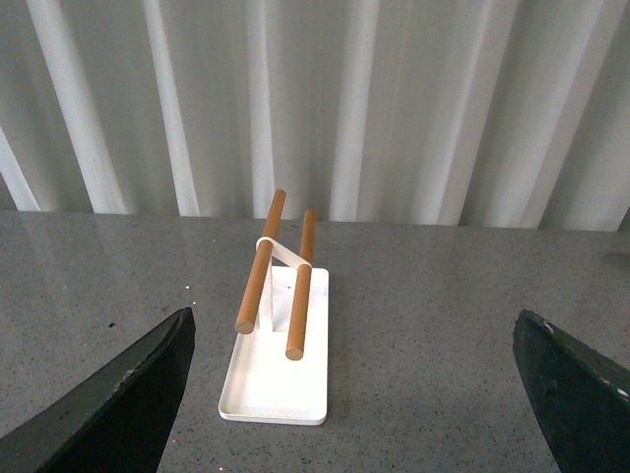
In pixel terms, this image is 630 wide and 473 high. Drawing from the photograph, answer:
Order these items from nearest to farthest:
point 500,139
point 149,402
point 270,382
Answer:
point 149,402, point 270,382, point 500,139

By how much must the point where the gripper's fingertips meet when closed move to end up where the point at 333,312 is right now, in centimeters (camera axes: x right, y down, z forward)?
(1.5, 7.2, 42.0)

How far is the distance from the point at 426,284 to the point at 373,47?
0.349 m

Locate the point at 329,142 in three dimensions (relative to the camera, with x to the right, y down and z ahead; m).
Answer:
(0.024, -0.169, 0.668)

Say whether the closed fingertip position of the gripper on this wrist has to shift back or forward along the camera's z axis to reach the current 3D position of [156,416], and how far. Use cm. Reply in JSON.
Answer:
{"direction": "back", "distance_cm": 2.1}

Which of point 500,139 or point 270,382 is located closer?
point 270,382

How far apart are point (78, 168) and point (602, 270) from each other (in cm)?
91.5

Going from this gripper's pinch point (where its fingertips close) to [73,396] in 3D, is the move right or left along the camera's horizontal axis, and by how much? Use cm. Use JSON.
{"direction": "left", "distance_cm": 5.1}

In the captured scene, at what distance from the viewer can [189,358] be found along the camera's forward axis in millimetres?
99

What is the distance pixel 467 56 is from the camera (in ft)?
1.882

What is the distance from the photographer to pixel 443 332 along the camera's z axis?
1.634ft

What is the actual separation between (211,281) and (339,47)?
391 mm

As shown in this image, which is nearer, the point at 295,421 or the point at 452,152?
the point at 295,421

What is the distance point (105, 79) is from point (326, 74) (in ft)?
1.137

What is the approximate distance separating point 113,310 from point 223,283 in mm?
146

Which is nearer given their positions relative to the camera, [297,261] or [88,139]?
[297,261]

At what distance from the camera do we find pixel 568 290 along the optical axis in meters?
0.583

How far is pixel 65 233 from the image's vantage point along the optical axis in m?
0.664

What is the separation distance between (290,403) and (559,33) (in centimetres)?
62.6

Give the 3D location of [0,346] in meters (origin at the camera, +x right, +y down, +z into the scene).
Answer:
(-0.365, 0.121, 0.452)

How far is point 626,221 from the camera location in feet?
2.441

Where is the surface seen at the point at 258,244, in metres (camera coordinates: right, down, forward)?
(-0.057, 0.003, 0.397)

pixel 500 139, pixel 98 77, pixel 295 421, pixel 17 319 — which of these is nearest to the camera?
pixel 295 421

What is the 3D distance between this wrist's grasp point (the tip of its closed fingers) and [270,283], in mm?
328

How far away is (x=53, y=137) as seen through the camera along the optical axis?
0.681 m

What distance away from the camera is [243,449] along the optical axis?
0.359 meters

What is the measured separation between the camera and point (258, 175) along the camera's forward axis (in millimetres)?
691
